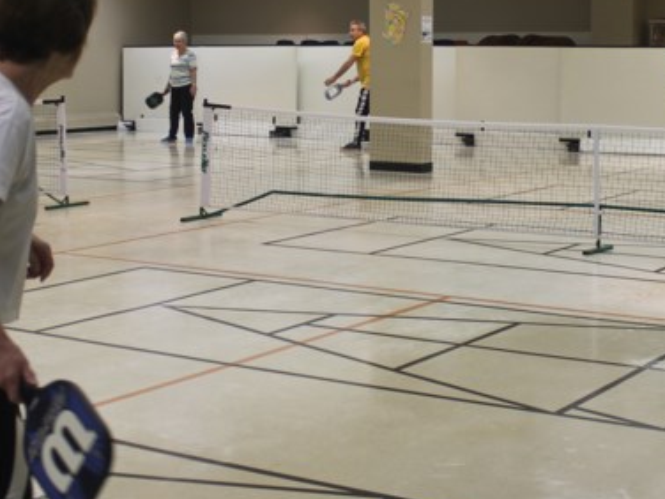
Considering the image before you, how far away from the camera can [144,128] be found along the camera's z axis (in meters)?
24.3

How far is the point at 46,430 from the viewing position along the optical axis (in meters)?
2.91

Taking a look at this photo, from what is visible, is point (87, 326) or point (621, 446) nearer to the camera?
point (621, 446)

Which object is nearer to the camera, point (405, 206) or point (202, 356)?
point (202, 356)

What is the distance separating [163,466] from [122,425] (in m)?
0.59

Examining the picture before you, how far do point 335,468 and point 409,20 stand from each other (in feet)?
38.2

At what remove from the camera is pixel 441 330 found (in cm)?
756

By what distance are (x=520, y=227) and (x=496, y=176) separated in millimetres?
4962

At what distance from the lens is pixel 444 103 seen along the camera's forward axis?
68.6 feet

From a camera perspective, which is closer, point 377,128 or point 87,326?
point 87,326

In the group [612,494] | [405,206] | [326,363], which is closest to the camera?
[612,494]

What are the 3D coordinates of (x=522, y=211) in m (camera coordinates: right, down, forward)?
(1.79, -0.36, 12.92)

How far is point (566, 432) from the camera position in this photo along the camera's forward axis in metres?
5.59

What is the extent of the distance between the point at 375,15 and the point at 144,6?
10183 millimetres

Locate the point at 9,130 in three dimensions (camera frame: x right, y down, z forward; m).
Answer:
(-0.68, -0.25, 2.87)

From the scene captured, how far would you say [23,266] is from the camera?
124 inches

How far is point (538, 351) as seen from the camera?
705cm

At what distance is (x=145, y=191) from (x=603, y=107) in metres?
8.08

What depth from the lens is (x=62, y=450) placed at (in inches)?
113

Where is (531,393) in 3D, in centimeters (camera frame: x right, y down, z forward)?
(89, 64, 620)

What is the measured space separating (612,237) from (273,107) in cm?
1272

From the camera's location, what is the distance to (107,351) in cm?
705

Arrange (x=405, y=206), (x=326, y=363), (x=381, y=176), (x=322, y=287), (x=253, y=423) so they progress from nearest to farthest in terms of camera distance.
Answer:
(x=253, y=423) < (x=326, y=363) < (x=322, y=287) < (x=405, y=206) < (x=381, y=176)
